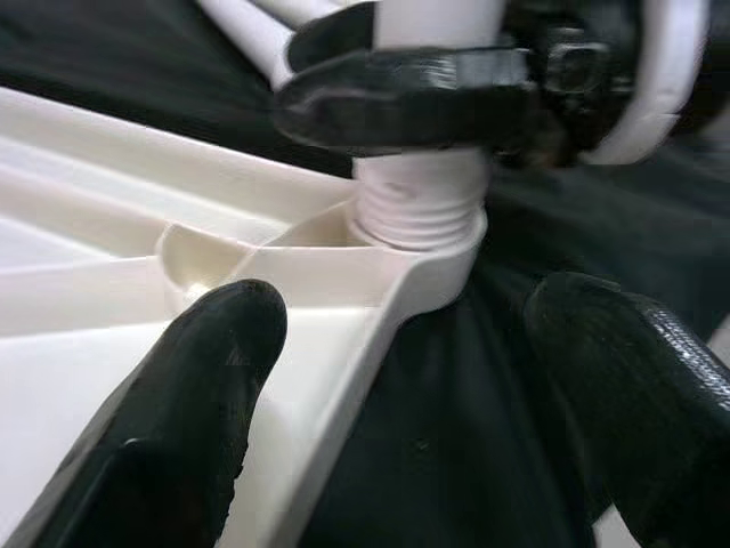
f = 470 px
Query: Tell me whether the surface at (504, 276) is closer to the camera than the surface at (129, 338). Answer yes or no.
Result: No.
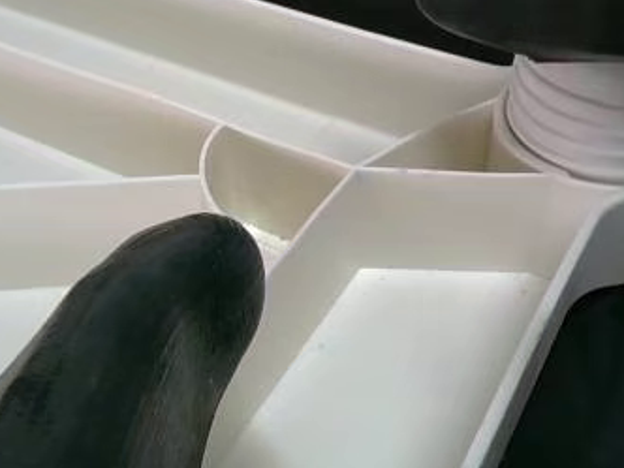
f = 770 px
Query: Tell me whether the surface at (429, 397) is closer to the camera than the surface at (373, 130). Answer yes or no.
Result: Yes.
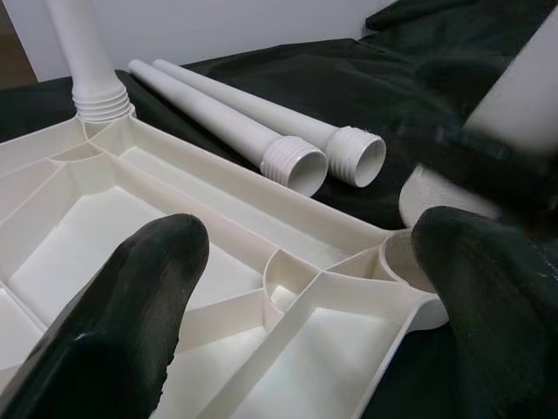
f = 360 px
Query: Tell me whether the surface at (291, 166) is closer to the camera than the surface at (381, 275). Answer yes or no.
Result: No.
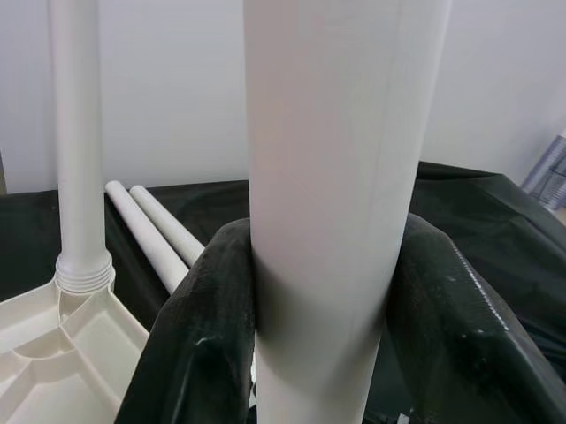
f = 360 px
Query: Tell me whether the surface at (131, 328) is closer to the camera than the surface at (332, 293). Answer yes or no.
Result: No.
